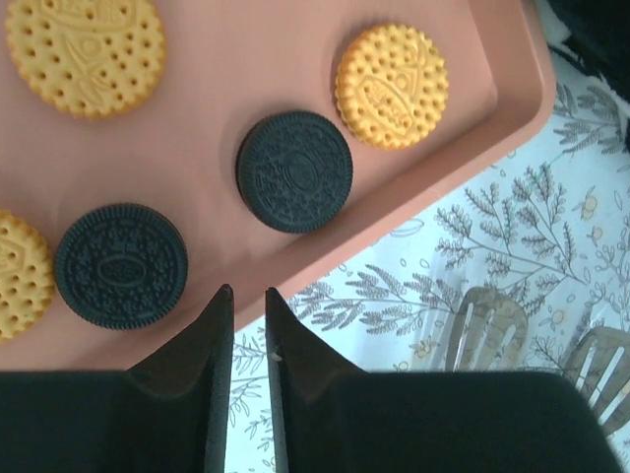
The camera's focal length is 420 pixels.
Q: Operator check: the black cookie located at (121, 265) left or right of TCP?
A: Left
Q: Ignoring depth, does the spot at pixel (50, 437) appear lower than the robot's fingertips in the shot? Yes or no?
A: Yes
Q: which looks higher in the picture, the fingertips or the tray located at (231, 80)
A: The tray located at (231, 80)
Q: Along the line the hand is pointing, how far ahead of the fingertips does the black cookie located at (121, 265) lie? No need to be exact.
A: 1 centimeter
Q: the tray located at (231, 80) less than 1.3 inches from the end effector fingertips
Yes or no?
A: No
